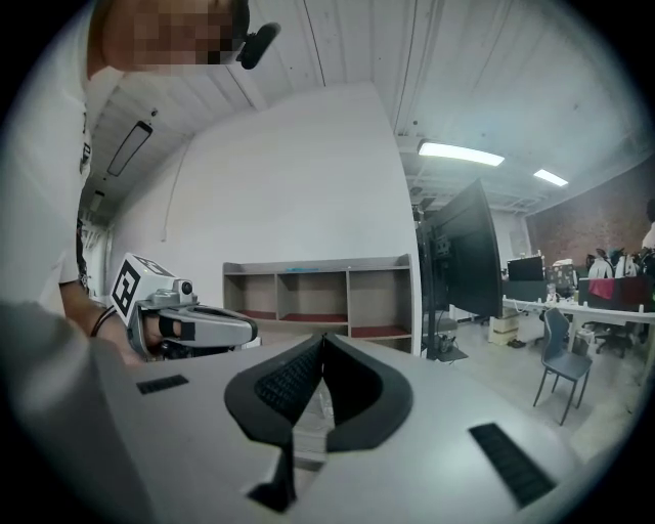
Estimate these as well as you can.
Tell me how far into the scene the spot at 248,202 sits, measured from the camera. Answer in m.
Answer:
0.863
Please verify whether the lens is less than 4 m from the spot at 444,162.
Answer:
Yep
